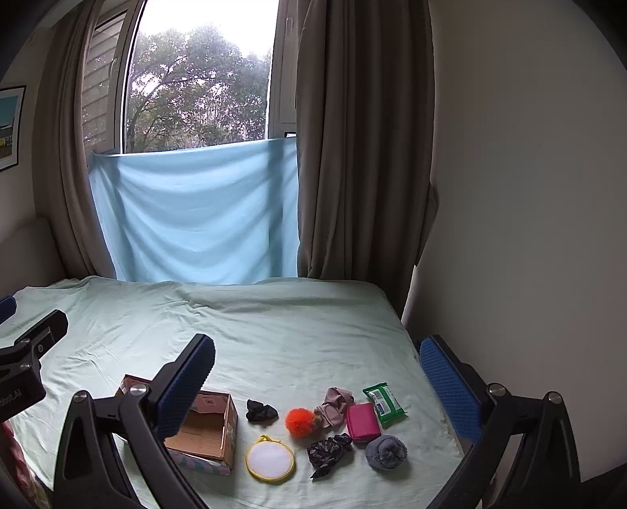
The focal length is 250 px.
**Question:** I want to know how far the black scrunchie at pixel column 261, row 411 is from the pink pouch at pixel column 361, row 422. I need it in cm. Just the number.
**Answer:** 24.3

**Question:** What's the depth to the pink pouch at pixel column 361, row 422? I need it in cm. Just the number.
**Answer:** 46.1

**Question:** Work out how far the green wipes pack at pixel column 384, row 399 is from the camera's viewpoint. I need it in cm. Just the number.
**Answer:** 52.1

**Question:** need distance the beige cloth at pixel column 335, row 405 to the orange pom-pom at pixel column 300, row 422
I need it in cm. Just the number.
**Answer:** 10.6

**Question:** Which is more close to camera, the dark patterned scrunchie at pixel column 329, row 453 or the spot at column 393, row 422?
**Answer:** dark patterned scrunchie at pixel column 329, row 453

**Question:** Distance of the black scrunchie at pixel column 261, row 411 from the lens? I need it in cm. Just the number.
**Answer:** 49.9

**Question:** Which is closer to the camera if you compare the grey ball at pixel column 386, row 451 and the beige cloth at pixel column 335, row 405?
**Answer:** grey ball

